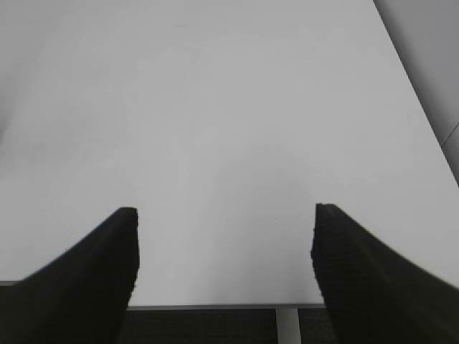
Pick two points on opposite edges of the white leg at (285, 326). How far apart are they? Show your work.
Physical span ≈ 7.5 cm
Edge pixels: (277, 327), (299, 325)
Apparent span = √((299 − 277)² + (327 − 325)²) = 22 px
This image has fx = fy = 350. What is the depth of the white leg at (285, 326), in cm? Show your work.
Distance from the camera = focal length × physical span ÷ apparent span = 350 × 7.5 ÷ 22 = 119.3 cm
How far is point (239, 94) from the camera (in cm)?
49.2
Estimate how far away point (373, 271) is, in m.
0.079
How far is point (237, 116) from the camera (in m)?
0.468
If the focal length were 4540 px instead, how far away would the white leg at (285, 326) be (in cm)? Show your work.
Distance from the camera = focal length × physical span ÷ apparent span = 4540 × 7.5 ÷ 22 = 1547.7 cm
